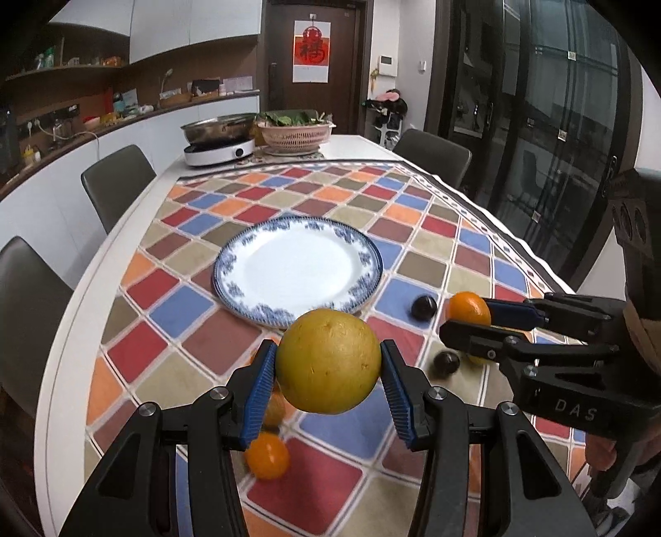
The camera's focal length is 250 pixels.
Comparing how far the blue-rimmed white plate at (x=285, y=267) and the pink basket at (x=288, y=139) are from the camera, the farther is the pink basket.
For the large yellow pear at (x=329, y=355), the width is 1.8 inches.
Taking depth into account, the large yellow pear at (x=329, y=355) and the pink basket at (x=288, y=139) are 29.8 inches apart.
